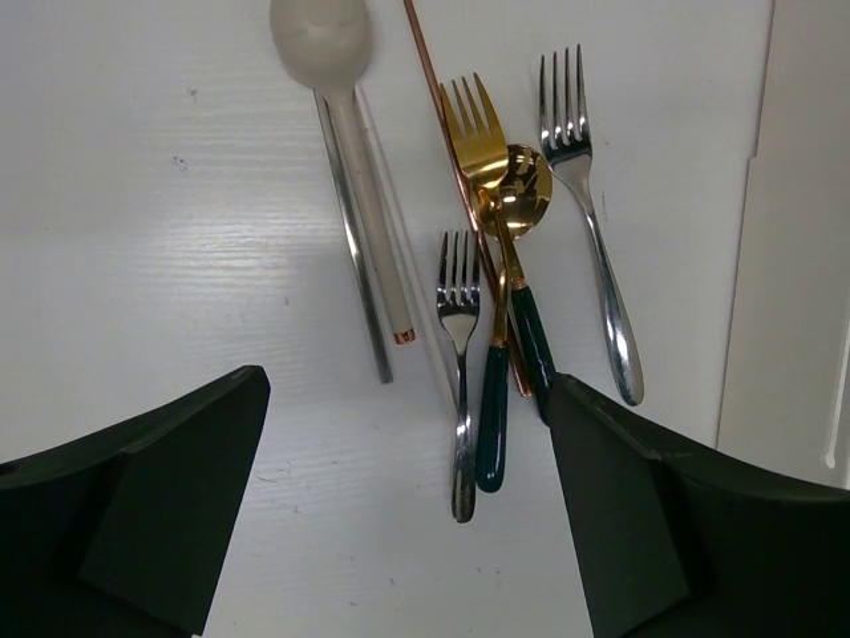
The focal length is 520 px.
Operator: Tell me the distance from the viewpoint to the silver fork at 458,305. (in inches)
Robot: 10.8 inches.
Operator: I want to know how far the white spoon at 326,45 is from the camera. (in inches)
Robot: 8.8 inches.
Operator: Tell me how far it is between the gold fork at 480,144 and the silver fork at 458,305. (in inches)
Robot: 3.2 inches.
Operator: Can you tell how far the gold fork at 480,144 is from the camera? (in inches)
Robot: 9.8 inches.
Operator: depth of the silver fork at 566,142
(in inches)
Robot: 10.4 inches.
